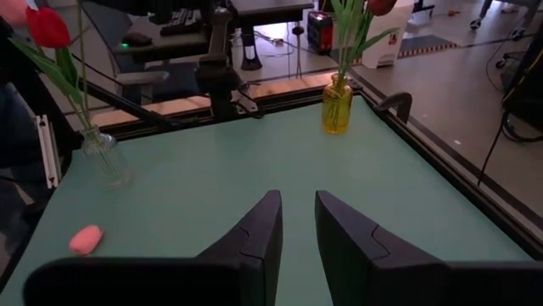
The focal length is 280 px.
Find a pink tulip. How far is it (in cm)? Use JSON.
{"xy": [18, 16], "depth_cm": 32.2}
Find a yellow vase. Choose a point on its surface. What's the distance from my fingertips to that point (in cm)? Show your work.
Where the fingertips would meet: pixel (300, 201), depth ≈ 10.9 cm
Yellow vase: pixel (338, 90), depth ≈ 58.5 cm
Forward = object depth − fingertip depth = 58.5 − 10.9 = 47.6 cm
Right of the fingertips ≈ 12.7 cm
Down from the fingertips ≈ -15.4 cm
Straight-line distance = √(forward² + right² + down²) = √(47.6² + 12.7² + (-15.4)²) = 51.6 cm
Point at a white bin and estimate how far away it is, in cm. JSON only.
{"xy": [379, 55], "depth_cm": 284.5}
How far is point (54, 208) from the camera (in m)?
0.501
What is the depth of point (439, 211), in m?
0.447
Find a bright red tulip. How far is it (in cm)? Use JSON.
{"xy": [47, 28], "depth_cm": 31.5}
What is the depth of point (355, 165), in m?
0.544
